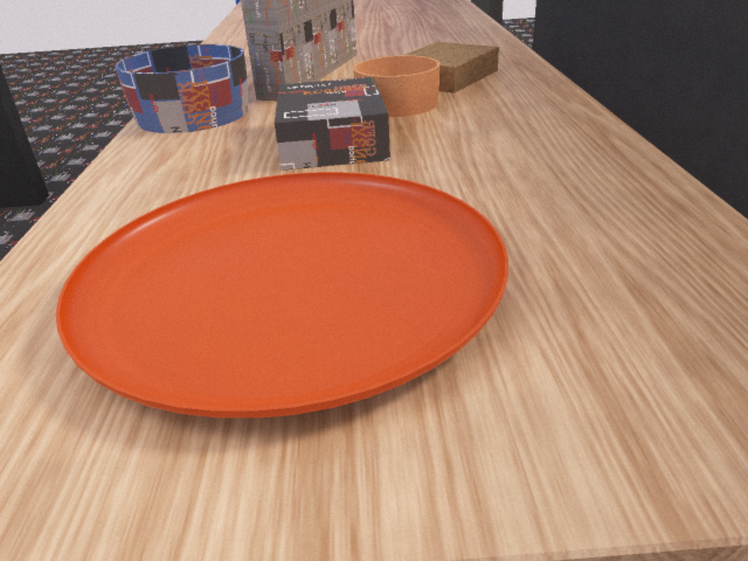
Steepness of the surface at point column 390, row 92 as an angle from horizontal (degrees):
87°
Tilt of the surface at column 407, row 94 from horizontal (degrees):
87°
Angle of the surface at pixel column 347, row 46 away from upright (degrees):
0°
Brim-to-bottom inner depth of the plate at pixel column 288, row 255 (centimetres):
1.5 cm
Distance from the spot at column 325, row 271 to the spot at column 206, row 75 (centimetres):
32.7 cm
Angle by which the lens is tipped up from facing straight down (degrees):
58°
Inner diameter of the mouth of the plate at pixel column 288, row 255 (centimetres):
25.0 cm
